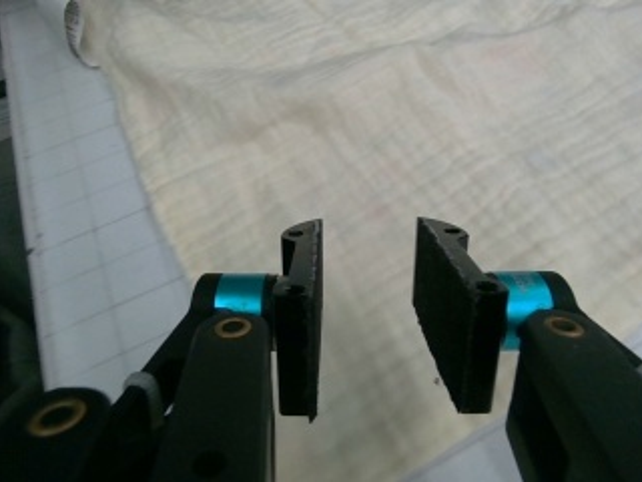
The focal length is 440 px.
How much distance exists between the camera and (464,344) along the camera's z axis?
0.075 metres

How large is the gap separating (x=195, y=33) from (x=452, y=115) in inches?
6.06

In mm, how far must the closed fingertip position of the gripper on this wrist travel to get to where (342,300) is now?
46

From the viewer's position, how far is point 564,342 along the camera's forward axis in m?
0.063

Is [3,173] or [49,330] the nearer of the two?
[49,330]

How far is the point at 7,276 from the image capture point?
0.886 feet

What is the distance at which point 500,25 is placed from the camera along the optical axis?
232 mm

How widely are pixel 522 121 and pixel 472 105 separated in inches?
0.92

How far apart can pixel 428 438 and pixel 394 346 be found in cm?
3.0

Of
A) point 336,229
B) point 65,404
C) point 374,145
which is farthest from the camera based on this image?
point 374,145

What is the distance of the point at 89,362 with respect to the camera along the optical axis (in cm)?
15.2

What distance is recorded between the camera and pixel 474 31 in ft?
0.759

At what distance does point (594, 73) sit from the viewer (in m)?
0.208

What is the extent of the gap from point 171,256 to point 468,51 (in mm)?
177

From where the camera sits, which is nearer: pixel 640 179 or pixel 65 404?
pixel 65 404

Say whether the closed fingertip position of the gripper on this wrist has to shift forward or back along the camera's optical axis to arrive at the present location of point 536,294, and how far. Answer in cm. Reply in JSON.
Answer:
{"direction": "back", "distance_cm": 3.6}

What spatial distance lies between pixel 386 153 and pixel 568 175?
75 mm

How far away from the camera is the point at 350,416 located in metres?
0.136

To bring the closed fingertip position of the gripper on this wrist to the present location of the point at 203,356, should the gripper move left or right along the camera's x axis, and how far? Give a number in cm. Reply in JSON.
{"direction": "left", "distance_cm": 2.7}

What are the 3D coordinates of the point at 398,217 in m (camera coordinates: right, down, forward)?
(0.031, -0.009, 0.172)

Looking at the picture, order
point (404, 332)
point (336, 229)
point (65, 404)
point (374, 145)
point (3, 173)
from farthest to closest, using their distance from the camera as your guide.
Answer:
1. point (3, 173)
2. point (374, 145)
3. point (336, 229)
4. point (404, 332)
5. point (65, 404)

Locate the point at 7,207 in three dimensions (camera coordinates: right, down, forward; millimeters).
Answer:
(-203, -21, 282)

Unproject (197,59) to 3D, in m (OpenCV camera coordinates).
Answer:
(-0.067, -0.098, 0.236)

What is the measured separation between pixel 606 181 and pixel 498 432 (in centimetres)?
11.2

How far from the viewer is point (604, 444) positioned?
4.5 centimetres

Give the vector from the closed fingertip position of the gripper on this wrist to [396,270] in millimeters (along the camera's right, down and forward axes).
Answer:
(18, 4, 48)

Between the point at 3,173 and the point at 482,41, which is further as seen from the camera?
the point at 3,173
